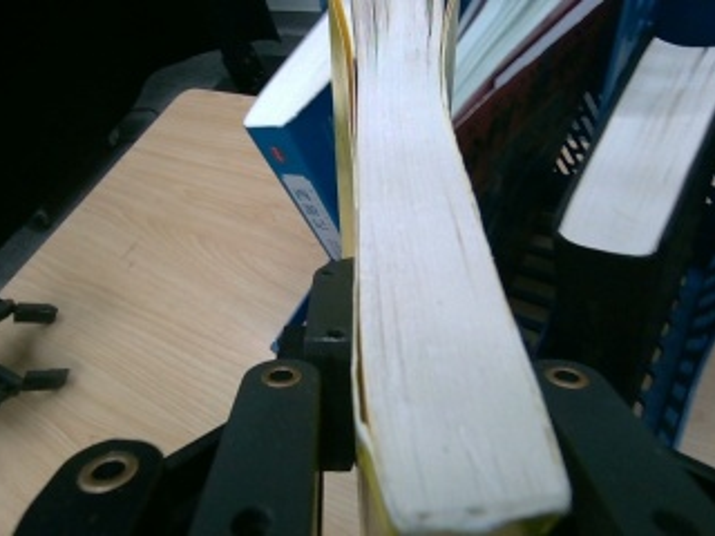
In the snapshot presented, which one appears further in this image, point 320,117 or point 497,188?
point 497,188

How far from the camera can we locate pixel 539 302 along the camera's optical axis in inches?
16.12

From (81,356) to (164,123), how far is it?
373 mm

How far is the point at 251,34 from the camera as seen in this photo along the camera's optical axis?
66.83 inches

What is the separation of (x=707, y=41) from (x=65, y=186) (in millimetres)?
1837

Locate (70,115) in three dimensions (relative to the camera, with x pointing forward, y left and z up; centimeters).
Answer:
(156.0, 93.9, 50.0)

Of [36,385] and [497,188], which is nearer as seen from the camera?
[497,188]

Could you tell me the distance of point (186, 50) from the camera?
181.2cm

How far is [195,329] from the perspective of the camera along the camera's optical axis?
1.626ft

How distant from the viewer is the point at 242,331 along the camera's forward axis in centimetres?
47.8

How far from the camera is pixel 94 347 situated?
519 mm

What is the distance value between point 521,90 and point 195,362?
380 millimetres

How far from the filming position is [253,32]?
1.700 m

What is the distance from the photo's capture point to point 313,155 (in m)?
0.255

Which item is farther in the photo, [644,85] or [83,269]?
[83,269]

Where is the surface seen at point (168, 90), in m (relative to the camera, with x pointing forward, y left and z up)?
(1.940, 0.763, 0.718)

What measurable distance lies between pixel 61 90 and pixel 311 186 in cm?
161.1

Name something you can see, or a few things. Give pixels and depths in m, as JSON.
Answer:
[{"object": "black-covered book", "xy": [651, 168], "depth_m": 0.206}]
